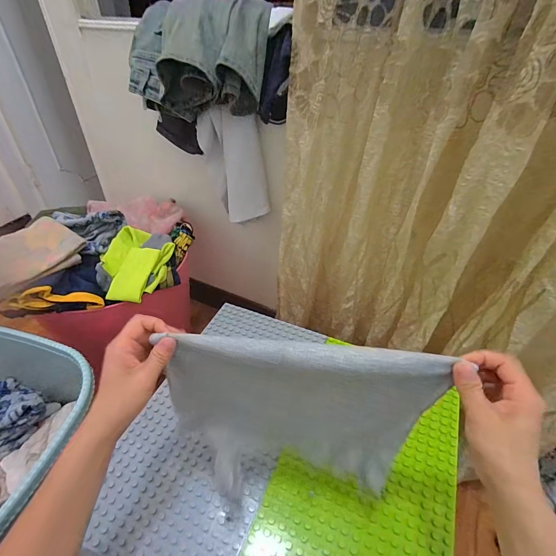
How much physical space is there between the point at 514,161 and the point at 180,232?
67.3cm

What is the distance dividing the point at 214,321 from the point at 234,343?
394 millimetres

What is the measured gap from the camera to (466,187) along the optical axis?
0.53 meters

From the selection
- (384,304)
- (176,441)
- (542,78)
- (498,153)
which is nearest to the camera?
(542,78)

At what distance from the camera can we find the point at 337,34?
0.54 m

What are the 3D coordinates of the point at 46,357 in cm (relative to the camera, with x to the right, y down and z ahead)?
(-58.9, 20.2, 78.9)

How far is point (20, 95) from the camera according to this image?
4.226ft

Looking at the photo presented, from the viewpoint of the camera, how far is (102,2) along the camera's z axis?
1312 mm

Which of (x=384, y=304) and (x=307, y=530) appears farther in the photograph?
(x=384, y=304)

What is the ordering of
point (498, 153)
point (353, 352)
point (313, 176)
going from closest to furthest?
point (353, 352) → point (498, 153) → point (313, 176)

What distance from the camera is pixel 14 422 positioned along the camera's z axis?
0.61 meters

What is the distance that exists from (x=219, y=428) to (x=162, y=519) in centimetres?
16.5

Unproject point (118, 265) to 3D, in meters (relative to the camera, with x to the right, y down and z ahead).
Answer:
(-0.378, -0.028, 0.754)

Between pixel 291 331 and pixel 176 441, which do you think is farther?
pixel 291 331

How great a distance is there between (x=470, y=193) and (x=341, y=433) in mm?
397

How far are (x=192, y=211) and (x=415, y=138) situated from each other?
66.5 cm

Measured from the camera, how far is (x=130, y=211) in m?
0.90

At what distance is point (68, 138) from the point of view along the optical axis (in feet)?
4.80

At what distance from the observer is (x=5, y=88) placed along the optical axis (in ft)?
4.07

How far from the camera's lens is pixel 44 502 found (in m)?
0.28

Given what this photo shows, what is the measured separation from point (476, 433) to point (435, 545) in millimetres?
251

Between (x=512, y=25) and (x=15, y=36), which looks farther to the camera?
(x=15, y=36)

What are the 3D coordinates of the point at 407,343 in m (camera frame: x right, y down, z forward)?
(0.281, 0.146, 0.744)
